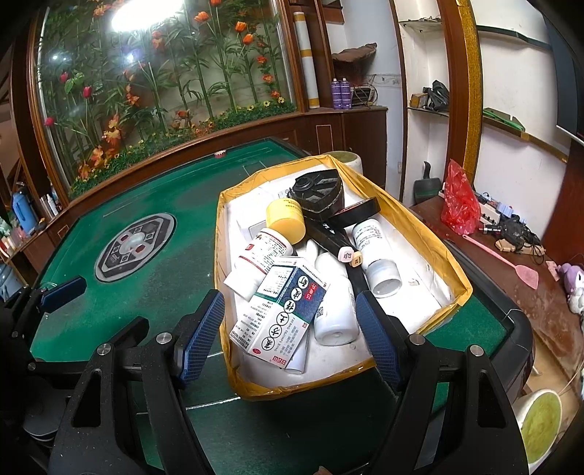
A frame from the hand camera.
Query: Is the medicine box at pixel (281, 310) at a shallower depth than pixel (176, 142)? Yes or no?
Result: yes
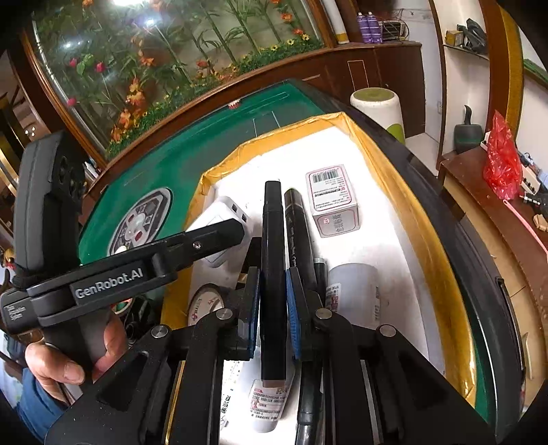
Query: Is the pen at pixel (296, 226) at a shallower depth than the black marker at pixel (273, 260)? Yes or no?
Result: no
